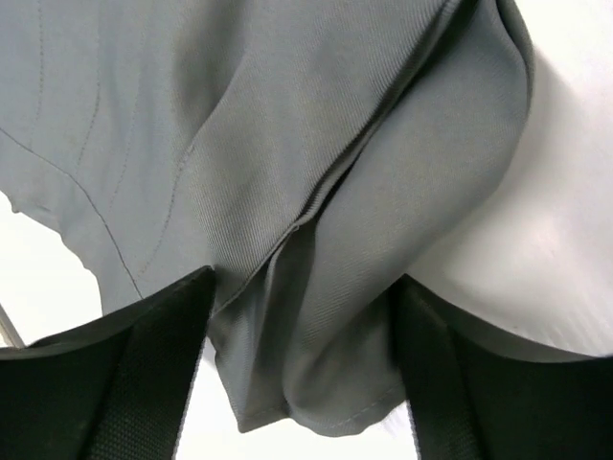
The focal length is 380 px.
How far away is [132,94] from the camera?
6.33 inches

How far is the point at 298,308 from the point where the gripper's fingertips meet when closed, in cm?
2.2

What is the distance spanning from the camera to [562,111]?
0.112m

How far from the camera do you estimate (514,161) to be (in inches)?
4.79

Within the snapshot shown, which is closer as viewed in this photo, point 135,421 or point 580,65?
point 135,421

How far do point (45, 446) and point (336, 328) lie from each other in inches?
2.88

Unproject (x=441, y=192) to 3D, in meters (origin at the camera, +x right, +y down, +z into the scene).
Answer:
(0.033, -0.009, 0.098)

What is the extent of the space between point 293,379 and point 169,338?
0.043 meters

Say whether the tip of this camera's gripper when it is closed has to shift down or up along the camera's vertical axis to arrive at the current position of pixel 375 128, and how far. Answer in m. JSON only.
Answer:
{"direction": "up", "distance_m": 0.047}

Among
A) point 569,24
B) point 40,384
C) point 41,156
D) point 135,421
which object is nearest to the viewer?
point 40,384

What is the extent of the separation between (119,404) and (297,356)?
2.14 inches

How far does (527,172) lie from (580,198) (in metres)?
0.017

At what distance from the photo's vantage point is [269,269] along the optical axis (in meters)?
0.127

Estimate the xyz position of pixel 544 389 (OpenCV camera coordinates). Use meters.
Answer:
(0.030, 0.021, 0.049)

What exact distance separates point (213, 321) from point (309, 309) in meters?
0.054

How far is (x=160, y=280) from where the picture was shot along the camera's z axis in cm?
17.1

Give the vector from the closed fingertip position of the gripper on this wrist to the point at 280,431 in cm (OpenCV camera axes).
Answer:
(-1.3, 9.4, 5.7)

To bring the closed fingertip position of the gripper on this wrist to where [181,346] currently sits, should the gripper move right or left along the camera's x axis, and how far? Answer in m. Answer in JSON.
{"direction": "left", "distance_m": 0.035}

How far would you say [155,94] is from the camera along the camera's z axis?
0.476ft

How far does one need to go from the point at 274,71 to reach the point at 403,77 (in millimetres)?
44

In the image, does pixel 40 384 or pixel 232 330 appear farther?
pixel 232 330

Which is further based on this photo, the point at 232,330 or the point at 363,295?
the point at 232,330

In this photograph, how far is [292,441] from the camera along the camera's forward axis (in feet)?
0.667

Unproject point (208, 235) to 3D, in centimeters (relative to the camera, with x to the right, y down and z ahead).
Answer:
(-3.9, 0.3, 13.7)

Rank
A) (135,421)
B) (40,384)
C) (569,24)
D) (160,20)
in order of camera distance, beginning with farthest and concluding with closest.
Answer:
(160,20) → (569,24) → (135,421) → (40,384)

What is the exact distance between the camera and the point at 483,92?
0.094 metres

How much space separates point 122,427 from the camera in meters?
0.081
